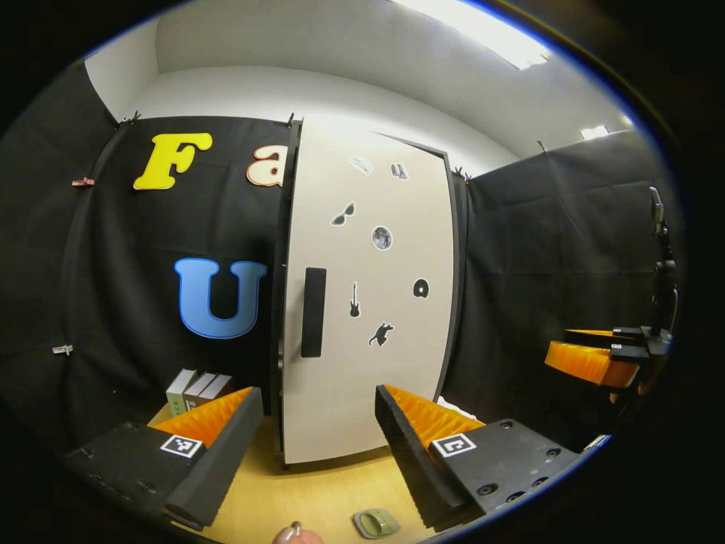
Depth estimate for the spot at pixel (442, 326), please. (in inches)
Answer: 19.4 inches
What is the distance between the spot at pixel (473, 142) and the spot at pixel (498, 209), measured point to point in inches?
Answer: 40.0 inches
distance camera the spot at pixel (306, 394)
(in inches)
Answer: 13.8 inches
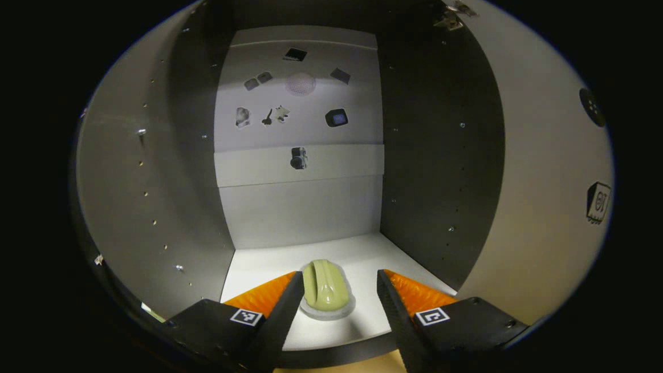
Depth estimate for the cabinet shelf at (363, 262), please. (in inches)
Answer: 12.3 inches
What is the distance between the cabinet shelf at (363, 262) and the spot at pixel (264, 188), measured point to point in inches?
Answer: 9.9 inches
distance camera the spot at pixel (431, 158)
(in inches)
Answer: 9.6 inches
